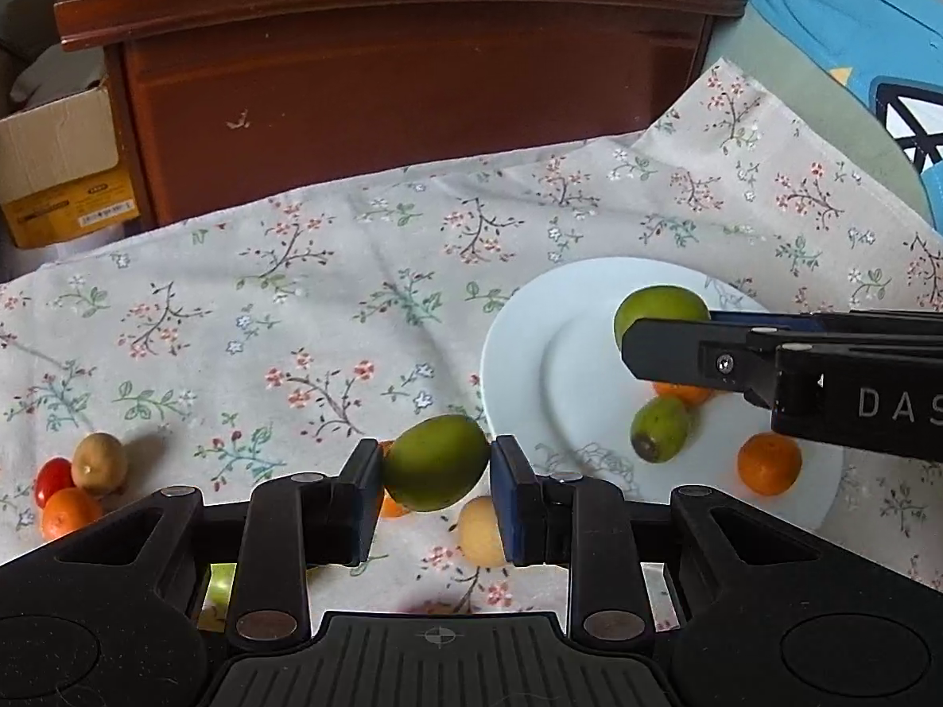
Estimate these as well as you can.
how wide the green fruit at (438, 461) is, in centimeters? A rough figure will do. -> Maybe 3 cm.
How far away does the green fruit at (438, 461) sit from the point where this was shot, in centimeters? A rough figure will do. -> 14 cm or so.
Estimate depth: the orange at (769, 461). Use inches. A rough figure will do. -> Estimated at 10 in.
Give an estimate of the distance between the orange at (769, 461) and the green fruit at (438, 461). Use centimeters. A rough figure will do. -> approx 19 cm
